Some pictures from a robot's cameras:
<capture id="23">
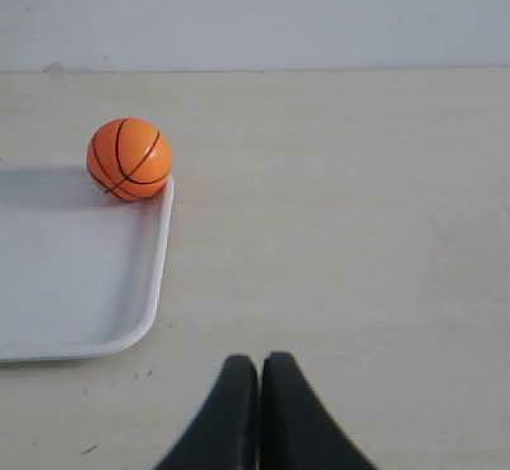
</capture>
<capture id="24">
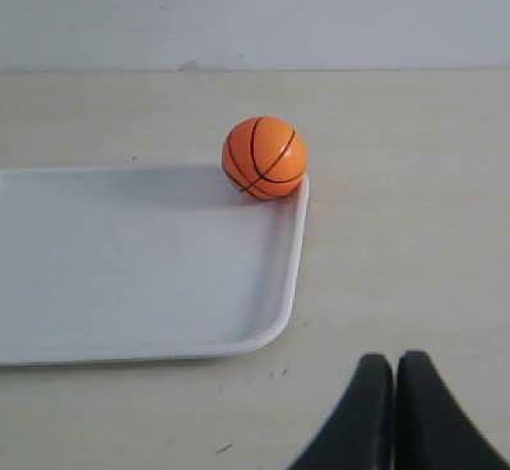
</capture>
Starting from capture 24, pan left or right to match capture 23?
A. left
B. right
B. right
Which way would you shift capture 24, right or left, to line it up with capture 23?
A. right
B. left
B. left
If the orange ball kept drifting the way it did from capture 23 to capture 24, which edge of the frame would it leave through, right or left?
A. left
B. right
B. right
